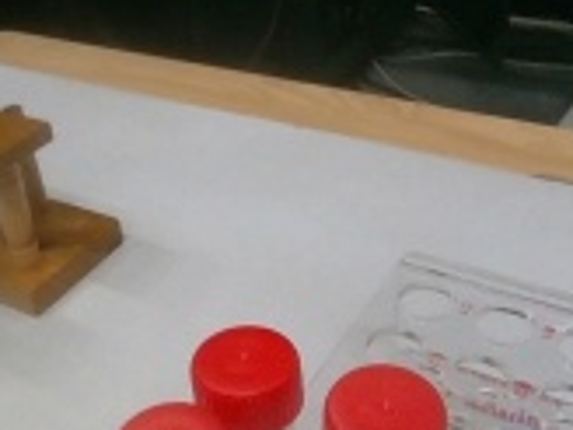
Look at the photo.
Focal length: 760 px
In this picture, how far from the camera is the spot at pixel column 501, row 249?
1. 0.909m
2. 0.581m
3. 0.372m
3
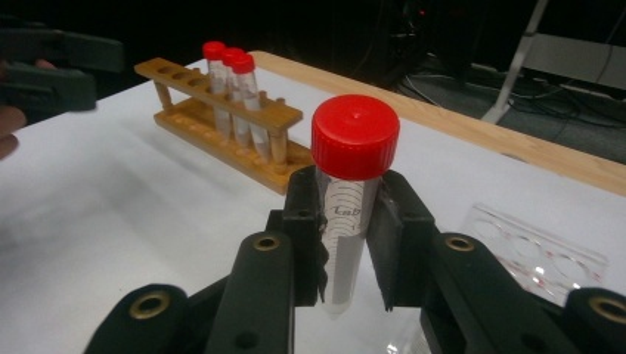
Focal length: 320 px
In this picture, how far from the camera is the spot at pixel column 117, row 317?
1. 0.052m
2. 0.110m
1
